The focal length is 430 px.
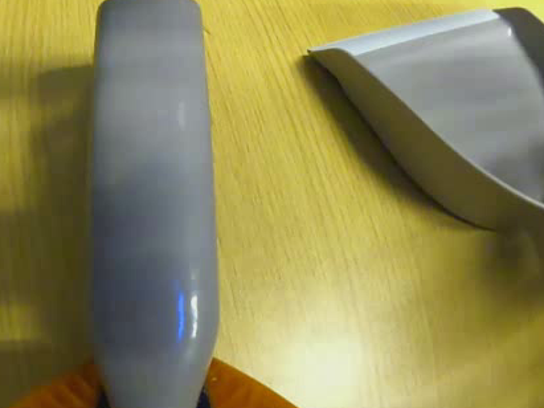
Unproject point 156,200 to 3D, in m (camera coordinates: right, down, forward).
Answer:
(-0.031, -0.001, 0.111)

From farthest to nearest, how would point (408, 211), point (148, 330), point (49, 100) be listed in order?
point (408, 211) → point (49, 100) → point (148, 330)

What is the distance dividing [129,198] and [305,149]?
10.5 centimetres

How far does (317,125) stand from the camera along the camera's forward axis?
20.2cm

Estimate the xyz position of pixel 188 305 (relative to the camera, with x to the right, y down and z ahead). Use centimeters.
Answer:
(-2.1, 3.1, 10.8)

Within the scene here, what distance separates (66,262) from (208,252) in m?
0.067

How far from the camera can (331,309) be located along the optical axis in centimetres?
17.6

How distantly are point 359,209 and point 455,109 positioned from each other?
3.96 inches

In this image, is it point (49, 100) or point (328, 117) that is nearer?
point (49, 100)

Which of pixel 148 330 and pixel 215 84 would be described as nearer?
pixel 148 330

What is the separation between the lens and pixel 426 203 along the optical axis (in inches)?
8.16

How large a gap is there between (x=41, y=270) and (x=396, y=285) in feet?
0.501

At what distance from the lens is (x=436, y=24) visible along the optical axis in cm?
25.1

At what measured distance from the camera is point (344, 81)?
0.204 metres

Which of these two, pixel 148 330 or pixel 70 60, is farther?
pixel 70 60

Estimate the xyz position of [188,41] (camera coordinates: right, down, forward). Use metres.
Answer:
(-0.026, -0.062, 0.131)

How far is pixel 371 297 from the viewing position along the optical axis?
18.3 centimetres

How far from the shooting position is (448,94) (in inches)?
9.12

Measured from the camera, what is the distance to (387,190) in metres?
0.202

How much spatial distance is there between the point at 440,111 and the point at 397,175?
5.7 centimetres

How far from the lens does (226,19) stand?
8.19 inches

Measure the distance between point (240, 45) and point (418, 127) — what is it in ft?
0.333

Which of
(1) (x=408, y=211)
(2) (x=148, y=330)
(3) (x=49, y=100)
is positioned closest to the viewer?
(2) (x=148, y=330)
